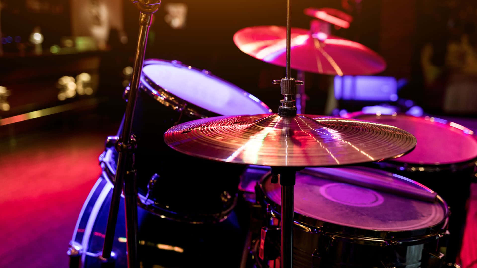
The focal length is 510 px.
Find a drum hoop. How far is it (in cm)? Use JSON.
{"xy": [357, 231], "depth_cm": 95.0}
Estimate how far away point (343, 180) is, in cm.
119.9
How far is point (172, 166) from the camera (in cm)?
119.2
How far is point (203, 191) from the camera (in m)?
1.218
